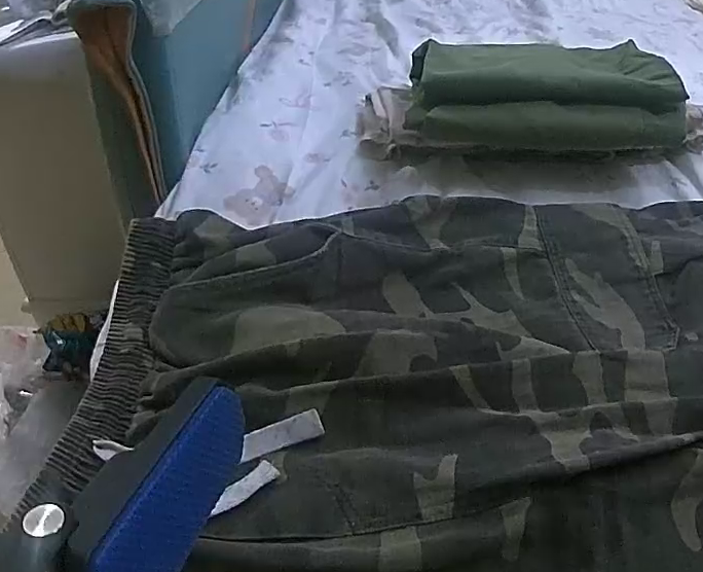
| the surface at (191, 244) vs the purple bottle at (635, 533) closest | Not in frame |
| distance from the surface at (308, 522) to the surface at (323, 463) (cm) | 3.4 |
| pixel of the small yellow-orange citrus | Not in view |
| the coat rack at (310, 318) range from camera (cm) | Not found |
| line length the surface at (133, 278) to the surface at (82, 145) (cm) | 44.3 |
